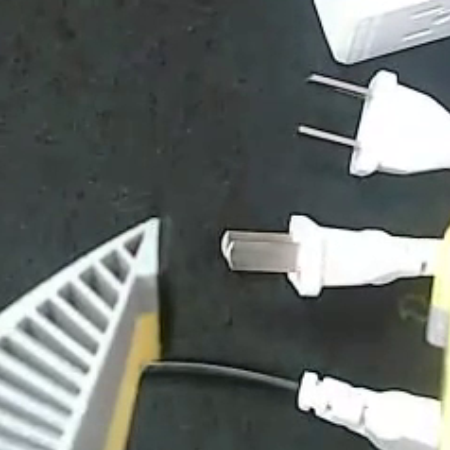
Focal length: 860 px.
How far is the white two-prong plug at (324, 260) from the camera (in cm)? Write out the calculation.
Real span ≈ 4.4 cm
Endpoints: (221, 242), (422, 277)
Span in the image = √((422 − 221)² + (277 − 242)²) = 204 px
Distance from the camera = focal length × real span ÷ span in the image = 860 × 4.4 ÷ 204 = 18.5 cm
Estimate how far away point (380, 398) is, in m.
0.177
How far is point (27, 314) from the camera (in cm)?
10.5
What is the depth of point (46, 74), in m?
0.211
